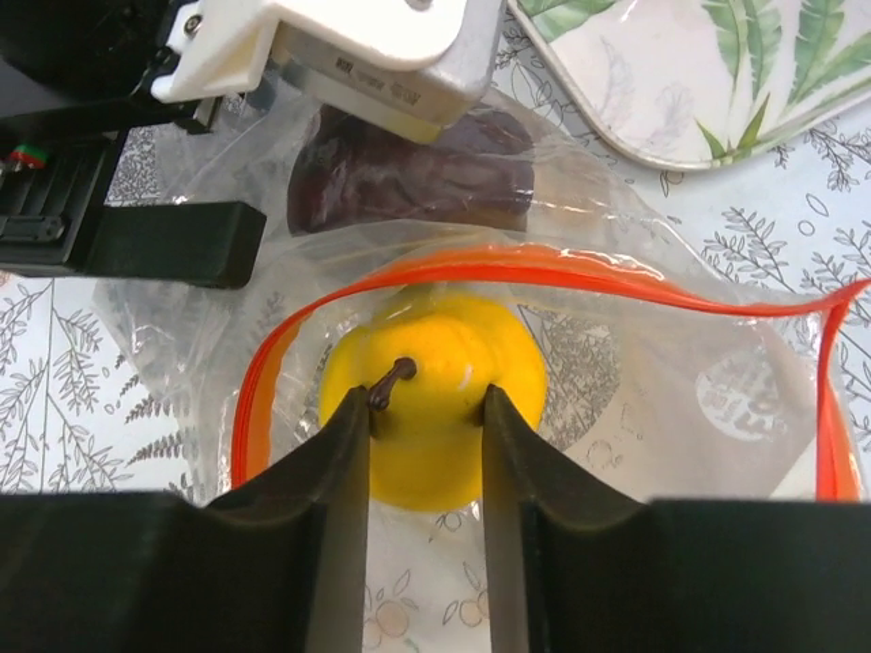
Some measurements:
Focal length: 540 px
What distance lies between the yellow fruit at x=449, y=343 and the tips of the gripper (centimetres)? 1.7 cm, roughly.
